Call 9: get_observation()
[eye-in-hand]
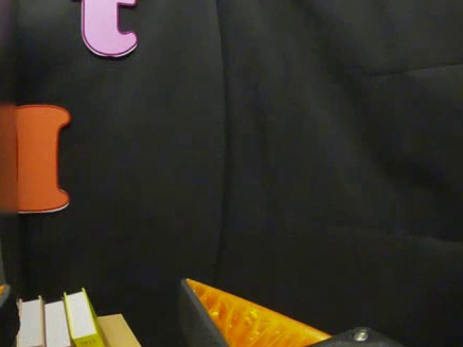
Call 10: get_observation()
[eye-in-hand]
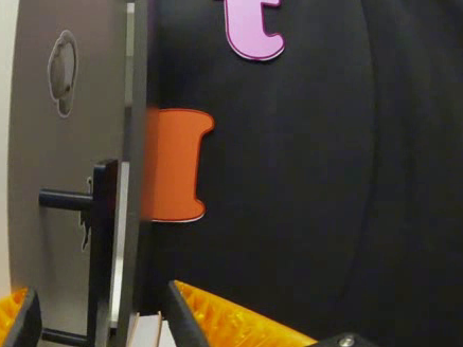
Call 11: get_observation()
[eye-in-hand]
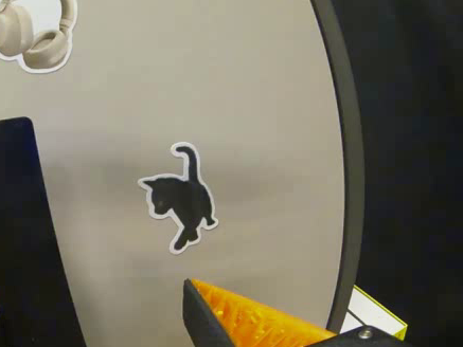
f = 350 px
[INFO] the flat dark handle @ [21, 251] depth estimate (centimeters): 10.7
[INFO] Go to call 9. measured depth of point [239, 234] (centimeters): 97.9
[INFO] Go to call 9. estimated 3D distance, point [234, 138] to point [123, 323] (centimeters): 65.3
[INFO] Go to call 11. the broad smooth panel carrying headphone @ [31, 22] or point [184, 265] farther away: point [184, 265]
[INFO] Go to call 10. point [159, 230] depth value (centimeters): 80.0
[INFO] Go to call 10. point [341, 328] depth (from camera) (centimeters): 93.9
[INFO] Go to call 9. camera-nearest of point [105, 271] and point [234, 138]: point [105, 271]
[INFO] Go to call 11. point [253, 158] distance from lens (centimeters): 17.7
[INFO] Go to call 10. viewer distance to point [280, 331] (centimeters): 11.6
